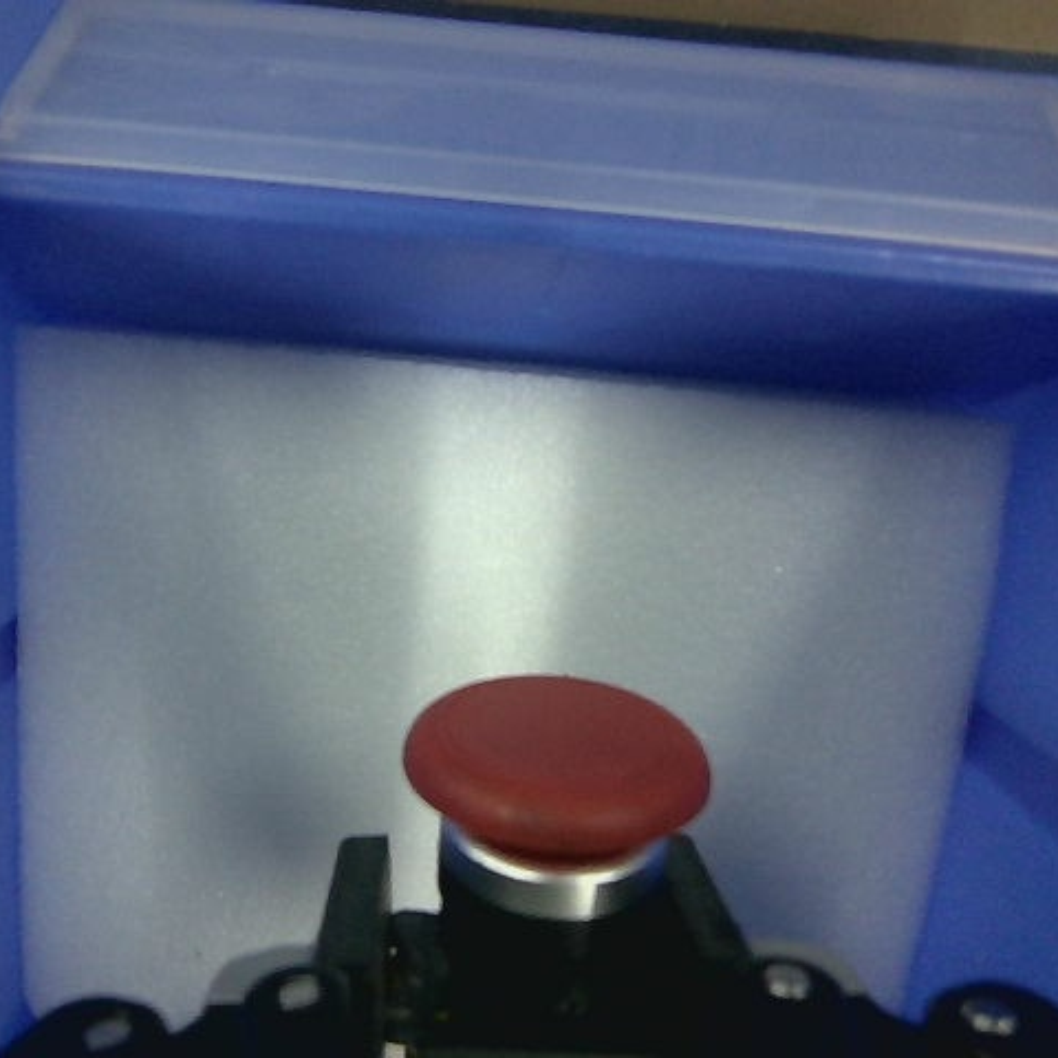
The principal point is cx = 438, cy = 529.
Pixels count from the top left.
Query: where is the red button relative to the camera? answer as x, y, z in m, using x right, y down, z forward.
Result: (0.016, 0.032, 0.135)
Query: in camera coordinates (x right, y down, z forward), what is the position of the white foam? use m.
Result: (-0.027, 0.003, 0.182)
